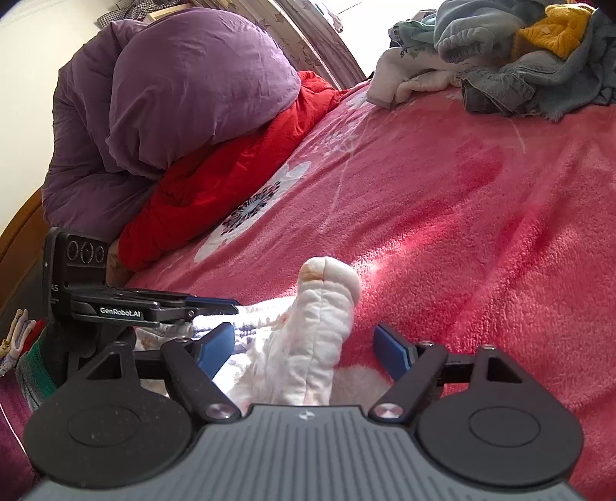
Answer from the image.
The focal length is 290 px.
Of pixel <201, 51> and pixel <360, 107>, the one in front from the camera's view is pixel <201, 51>.
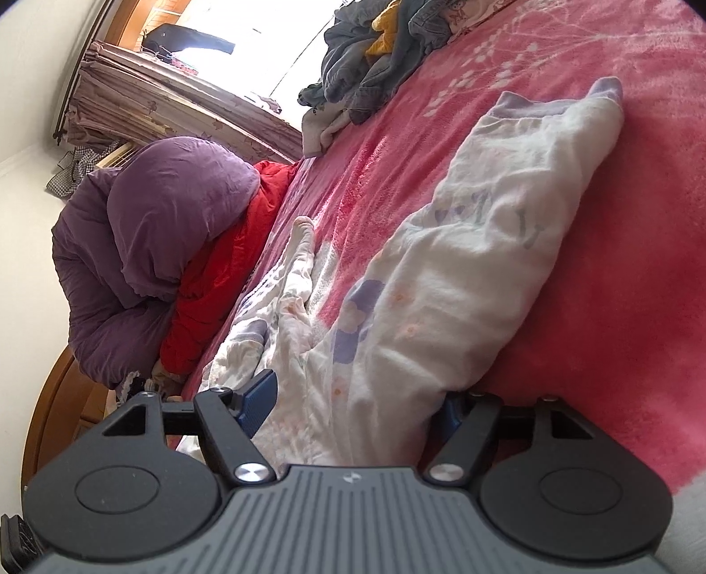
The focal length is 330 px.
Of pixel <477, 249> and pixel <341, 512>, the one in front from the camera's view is pixel <341, 512>.
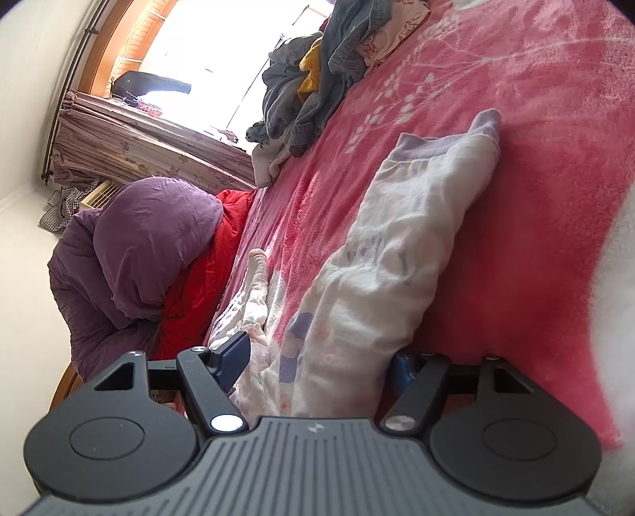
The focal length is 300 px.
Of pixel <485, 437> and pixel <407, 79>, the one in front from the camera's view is pixel <485, 437>.
